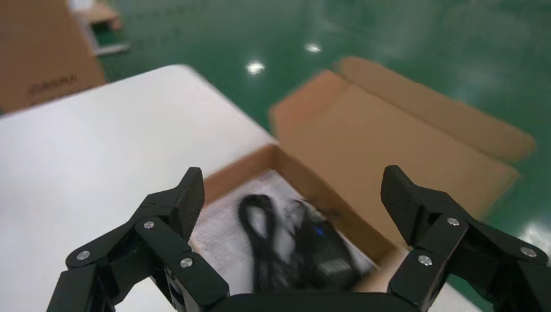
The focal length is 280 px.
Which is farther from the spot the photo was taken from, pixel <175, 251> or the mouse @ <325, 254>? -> The mouse @ <325, 254> is more distant.
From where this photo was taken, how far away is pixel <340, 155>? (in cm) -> It's about 39.7 cm away.
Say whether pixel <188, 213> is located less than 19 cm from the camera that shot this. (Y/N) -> Y
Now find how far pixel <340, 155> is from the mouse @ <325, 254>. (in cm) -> Close to 13.8 cm.
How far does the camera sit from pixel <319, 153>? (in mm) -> Roughly 403 mm.
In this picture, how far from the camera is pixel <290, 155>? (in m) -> Roughly 0.406 m from the viewpoint.
